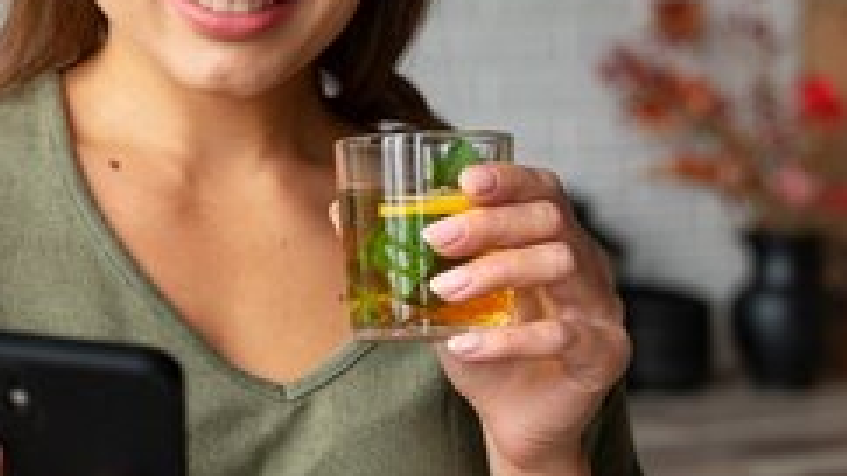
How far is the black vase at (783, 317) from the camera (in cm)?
410.2
